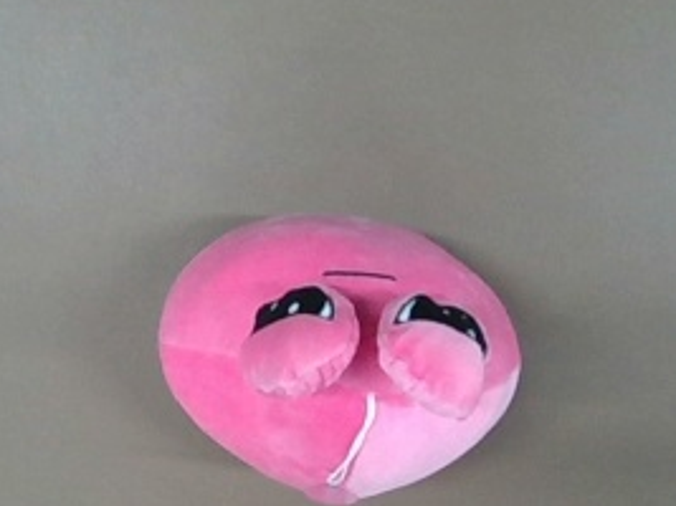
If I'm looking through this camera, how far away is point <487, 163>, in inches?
23.6

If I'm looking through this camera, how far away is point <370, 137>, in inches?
23.5

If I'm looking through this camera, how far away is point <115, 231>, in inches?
23.5

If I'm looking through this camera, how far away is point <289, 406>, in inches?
18.3

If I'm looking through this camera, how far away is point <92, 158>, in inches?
23.3

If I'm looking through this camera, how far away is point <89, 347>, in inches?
23.7

